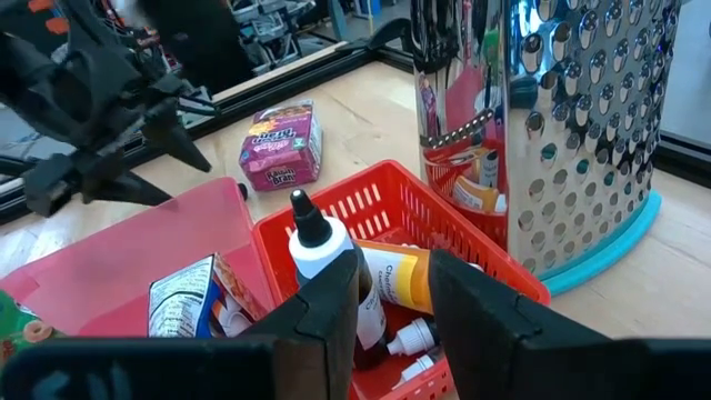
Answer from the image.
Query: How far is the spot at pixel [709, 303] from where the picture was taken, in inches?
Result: about 7.4in
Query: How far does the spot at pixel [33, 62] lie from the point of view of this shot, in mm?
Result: about 284mm
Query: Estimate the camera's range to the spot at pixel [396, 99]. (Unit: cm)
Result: about 46.2cm
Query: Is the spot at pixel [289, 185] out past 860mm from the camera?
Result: no
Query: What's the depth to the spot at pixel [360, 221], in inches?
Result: about 10.6in
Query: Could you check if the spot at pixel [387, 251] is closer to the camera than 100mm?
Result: no
